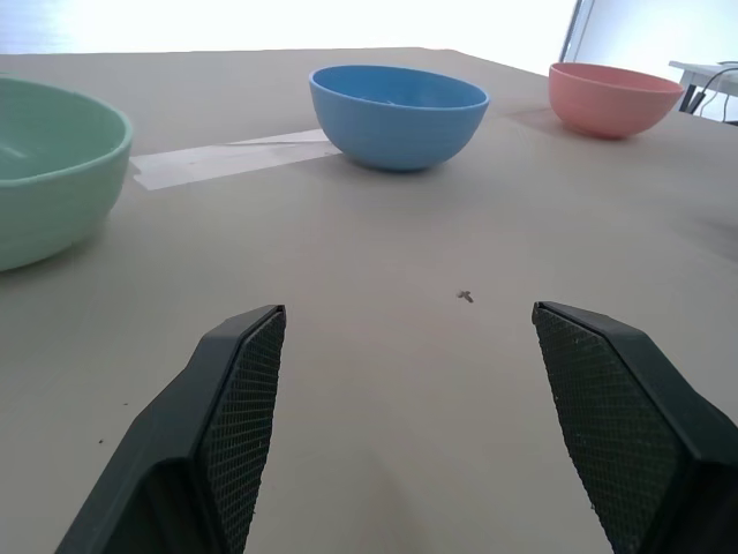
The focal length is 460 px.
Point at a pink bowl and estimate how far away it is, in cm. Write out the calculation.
Pixel: (608, 103)
Edge pixels: (549, 90), (666, 114)
Span in the image = sqrt((666 - 549)^2 + (114 - 90)^2) = 119 px
Physical span ≈ 12.1 cm
Distance from the camera = focal length * physical span / span in the image = 460 * 12.1 / 119 = 46.8 cm
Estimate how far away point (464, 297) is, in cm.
22.1
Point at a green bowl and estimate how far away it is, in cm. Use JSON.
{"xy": [67, 187], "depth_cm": 18.9}
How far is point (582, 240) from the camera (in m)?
0.286
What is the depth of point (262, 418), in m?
0.083
